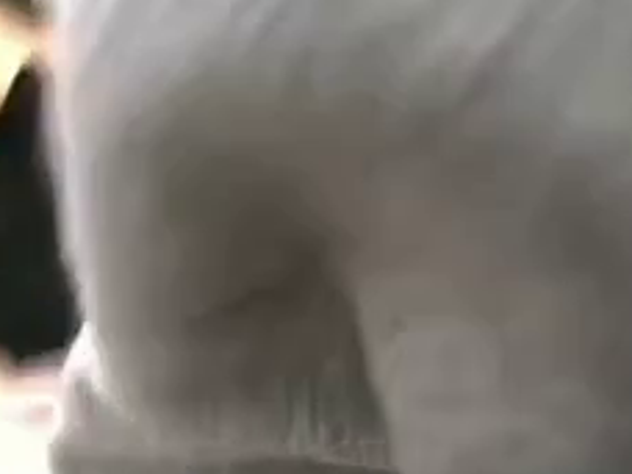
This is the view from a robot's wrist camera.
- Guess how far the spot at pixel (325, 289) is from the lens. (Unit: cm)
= 7
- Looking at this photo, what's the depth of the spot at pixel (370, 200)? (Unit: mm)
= 66
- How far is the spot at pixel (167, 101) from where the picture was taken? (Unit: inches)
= 3
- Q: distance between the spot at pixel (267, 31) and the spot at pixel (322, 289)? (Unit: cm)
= 2
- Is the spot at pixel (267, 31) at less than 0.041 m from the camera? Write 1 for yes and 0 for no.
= 0
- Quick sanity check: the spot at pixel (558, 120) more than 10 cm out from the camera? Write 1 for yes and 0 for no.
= 0
